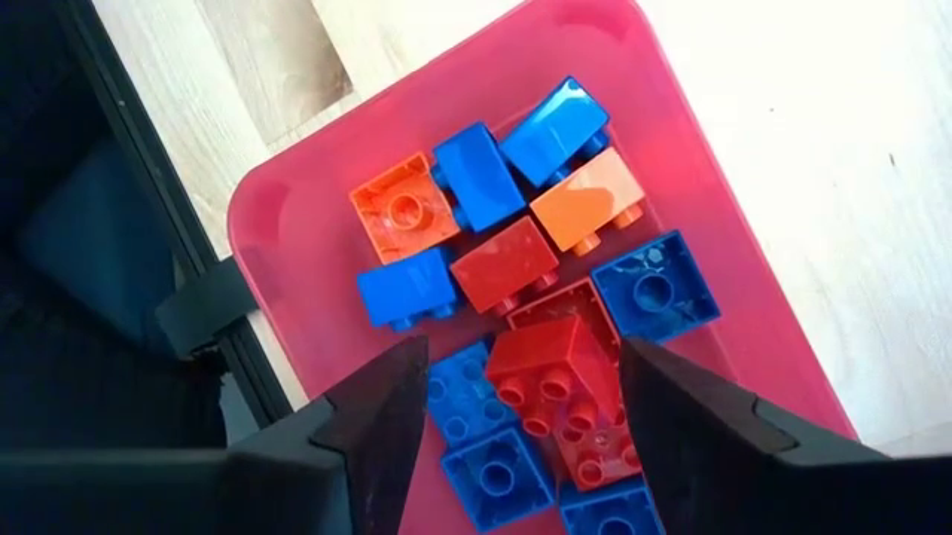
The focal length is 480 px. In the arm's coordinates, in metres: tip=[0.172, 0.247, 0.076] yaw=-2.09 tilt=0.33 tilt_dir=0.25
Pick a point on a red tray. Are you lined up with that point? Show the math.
Red tray: pixel (302, 247)
Going straight down, the gripper lands at: (549, 303)
Error right in the picture ≈ -0.085 m
Error up in the picture ≈ 0.018 m
Picture right, in the arm's axes = (cos(yaw), sin(yaw)) = (cos(-2.09), sin(-2.09)) = (-0.496, -0.868)
Picture up, in the arm's axes = (-sin(yaw), cos(yaw)) = (0.868, -0.496)
Move = error right * picture right + error up * picture up = -0.085 * (-0.496, -0.868) + 0.018 * (0.868, -0.496) = (0.058, 0.065) m
New position = tip + move = (0.172, 0.247) + (0.058, 0.065) = (0.230, 0.312) m
Distance to move = sqrt(0.058^2 + 0.065^2) = 0.087 m
Lined up (within 0.02 m)? 0.087 >= 0.02, so no
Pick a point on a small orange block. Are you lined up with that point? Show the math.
Small orange block: pixel (402, 205)
Going straight down, the gripper lands at: (549, 303)
Error right in the picture ≈ -0.050 m
Error up in the picture ≈ 0.033 m
Picture right, in the arm's axes = (cos(yaw), sin(yaw)) = (cos(-2.09), sin(-2.09)) = (-0.496, -0.868)
Picture up, in the arm's axes = (-sin(yaw), cos(yaw)) = (0.868, -0.496)
Move = error right * picture right + error up * picture up = -0.050 * (-0.496, -0.868) + 0.033 * (0.868, -0.496) = (0.053, 0.027) m
New position = tip + move = (0.172, 0.247) + (0.053, 0.027) = (0.225, 0.274) m
Distance to move = sqrt(0.053^2 + 0.027^2) = 0.059 m
Lined up (within 0.02 m)? 0.059 >= 0.02, so no
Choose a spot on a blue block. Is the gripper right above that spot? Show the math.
Blue block: pixel (649, 283)
Going straight down, the gripper lands at: (549, 303)
Error right in the picture ≈ 0.032 m
Error up in the picture ≈ 0.008 m
Picture right, in the arm's axes = (cos(yaw), sin(yaw)) = (cos(-2.09), sin(-2.09)) = (-0.496, -0.868)
Picture up, in the arm's axes = (-sin(yaw), cos(yaw)) = (0.868, -0.496)
Move = error right * picture right + error up * picture up = 0.032 * (-0.496, -0.868) + 0.008 * (0.868, -0.496) = (-0.009, -0.032) m
New position = tip + move = (0.172, 0.247) + (-0.009, -0.032) = (0.163, 0.215) m
Distance to move = sqrt((-0.009)^2 + (-0.032)^2) = 0.033 m
Lined up (within 0.02 m)? 0.033 >= 0.02, so no
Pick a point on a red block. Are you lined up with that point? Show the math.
Red block: pixel (513, 262)
Going straight down, the gripper lands at: (549, 303)
Error right in the picture ≈ -0.011 m
Error up in the picture ≈ 0.015 m
Picture right, in the arm's axes = (cos(yaw), sin(yaw)) = (cos(-2.09), sin(-2.09)) = (-0.496, -0.868)
Picture up, in the arm's axes = (-sin(yaw), cos(yaw)) = (0.868, -0.496)
Move = error right * picture right + error up * picture up = -0.011 * (-0.496, -0.868) + 0.015 * (0.868, -0.496) = (0.018, 0.002) m
New position = tip + move = (0.172, 0.247) + (0.018, 0.002) = (0.190, 0.249) m
Distance to move = sqrt(0.018^2 + 0.002^2) = 0.018 m
Lined up (within 0.02 m)? 0.018 < 0.02, so yes
